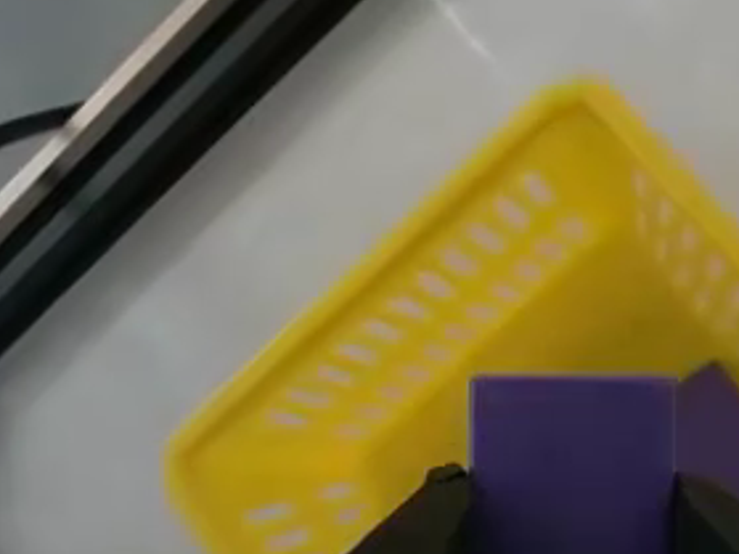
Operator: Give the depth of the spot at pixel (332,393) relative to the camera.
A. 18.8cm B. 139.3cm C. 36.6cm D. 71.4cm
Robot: A.
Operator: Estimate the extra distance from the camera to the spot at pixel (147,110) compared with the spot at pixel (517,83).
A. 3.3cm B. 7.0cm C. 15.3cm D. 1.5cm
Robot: A.
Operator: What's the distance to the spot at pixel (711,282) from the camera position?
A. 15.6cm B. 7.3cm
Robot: A.
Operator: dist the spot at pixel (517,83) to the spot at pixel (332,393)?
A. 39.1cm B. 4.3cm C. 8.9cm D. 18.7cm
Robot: C.
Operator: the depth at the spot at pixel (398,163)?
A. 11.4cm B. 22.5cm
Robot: B.
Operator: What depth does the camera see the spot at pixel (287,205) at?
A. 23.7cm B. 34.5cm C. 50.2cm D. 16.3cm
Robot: A.
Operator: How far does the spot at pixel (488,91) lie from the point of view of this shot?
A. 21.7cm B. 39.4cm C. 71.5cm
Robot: A.
